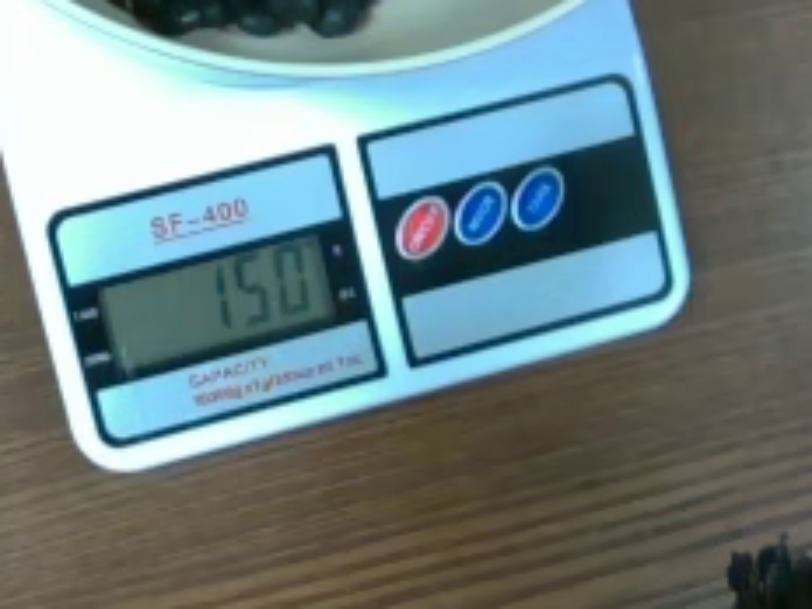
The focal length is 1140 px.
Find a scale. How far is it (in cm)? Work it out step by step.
Pixel: (320, 243)
Edges: (20, 216), (642, 63)
Span in pixels = sqrt((642 - 20)**2 + (216 - 63)**2) = 641 px
Actual span ~ 15.0 cm
Distance = focal length * actual span / span in pixels = 1140 * 15.0 / 641 = 26.7 cm
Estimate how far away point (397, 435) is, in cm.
28.1
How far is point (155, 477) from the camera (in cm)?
27.5
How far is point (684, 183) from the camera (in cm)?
29.3
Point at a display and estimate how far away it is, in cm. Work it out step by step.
Pixel: (194, 309)
Edges: (111, 333), (325, 277)
Span in pixels = sqrt((325 - 111)**2 + (333 - 277)**2) = 221 px
Actual span ~ 5.0 cm
Distance = focal length * actual span / span in pixels = 1140 * 5.0 / 221 = 25.8 cm
